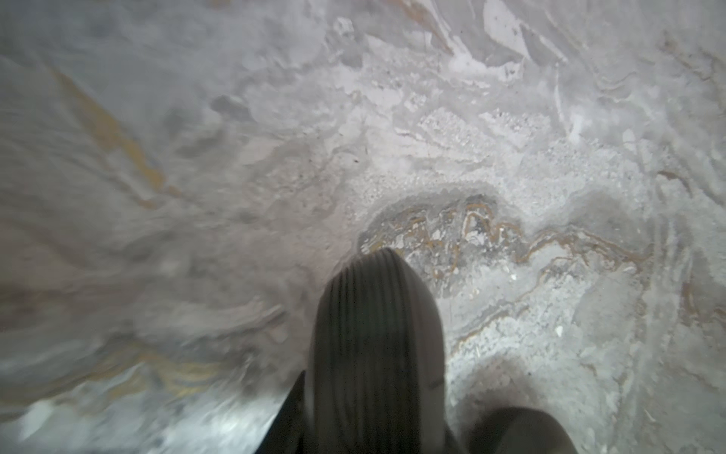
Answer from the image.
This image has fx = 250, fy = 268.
Tell me if the spot at pixel (72,99) is nearer to the camera than 4 centimeters.
No
At what distance from the camera does the spot at pixel (333,60) appear, in cm? Leave out the unit.
10.8
Which lies at a shorter distance from the camera: the spot at pixel (620,436) or the spot at pixel (304,304)?
spot at pixel (304,304)
Give the 3D distance separating the spot at pixel (532,131) and the spot at pixel (333,60). In cm, please. Leave out the unit.
10.9
For this image, determine the depth of the spot at pixel (200,272). In cm, please. Leave out the unit.
9.8
From the camera, how far is the spot at pixel (318,25), in cm? Leave out the unit.
10.6
Please give distance of the spot at pixel (304,304) from the spot at pixel (200,272). In cm, please. Leave out the unit.
4.1
